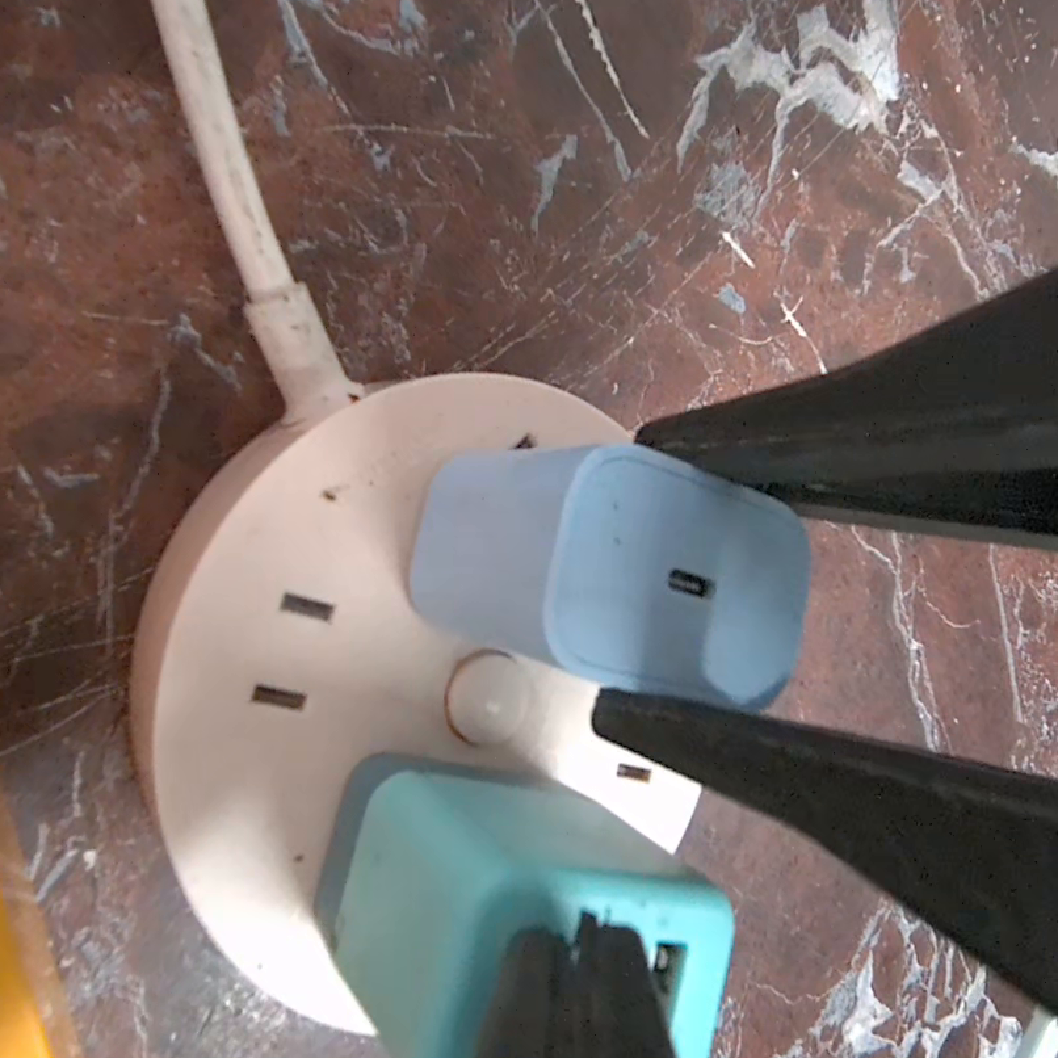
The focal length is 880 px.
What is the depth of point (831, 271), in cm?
22.8
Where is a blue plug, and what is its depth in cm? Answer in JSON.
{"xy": [629, 580], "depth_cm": 10.7}
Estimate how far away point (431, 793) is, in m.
0.115
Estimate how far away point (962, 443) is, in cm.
9.3
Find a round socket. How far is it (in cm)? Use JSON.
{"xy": [261, 534], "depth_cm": 12.5}
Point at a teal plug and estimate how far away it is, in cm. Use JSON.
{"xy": [465, 876], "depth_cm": 9.7}
